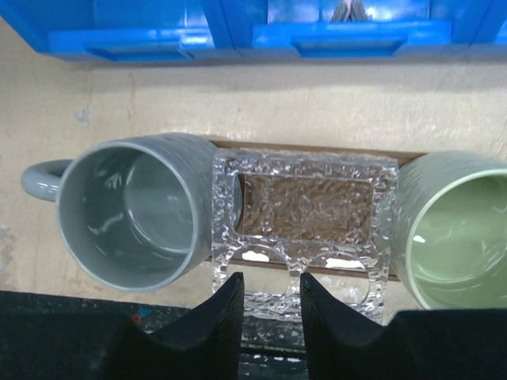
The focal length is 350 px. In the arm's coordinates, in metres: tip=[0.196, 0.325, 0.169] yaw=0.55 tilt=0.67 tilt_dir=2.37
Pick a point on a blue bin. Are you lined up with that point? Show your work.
Blue bin: at (130, 31)
Going straight down, the gripper lands at: (289, 250)
Error right in the image ≈ -0.120 m
Error up in the image ≈ 0.143 m
Image right, in the arm's axes = (cos(yaw), sin(yaw)) = (cos(0.55), sin(0.55)) = (0.853, 0.523)
Image up, in the arm's axes = (-sin(yaw), cos(yaw)) = (-0.523, 0.853)
Move = error right × image right + error up × image up = -0.120 × (0.853, 0.523) + 0.143 × (-0.523, 0.853) = (-0.177, 0.059) m
New position = tip + move = (0.196, 0.325) + (-0.177, 0.059) = (0.019, 0.384) m
Length of the move = √((-0.177)² + 0.059²) = 0.187 m
Lined up (within 0.02 m)? 0.187 ≥ 0.02, so no
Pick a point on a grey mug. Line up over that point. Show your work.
Grey mug: at (130, 191)
Going straight down, the gripper lands at: (289, 250)
Error right in the image ≈ -0.139 m
Error up in the image ≈ 0.026 m
Image right, in the arm's axes = (cos(yaw), sin(yaw)) = (cos(0.55), sin(0.55)) = (0.853, 0.523)
Image up, in the arm's axes = (-sin(yaw), cos(yaw)) = (-0.523, 0.853)
Move = error right × image right + error up × image up = -0.139 × (0.853, 0.523) + 0.026 × (-0.523, 0.853) = (-0.132, -0.051) m
New position = tip + move = (0.196, 0.325) + (-0.132, -0.051) = (0.064, 0.274) m
Length of the move = √((-0.132)² + (-0.051)²) = 0.142 m
Lined up before moving (within 0.02 m)? 0.142 ≥ 0.02, so no
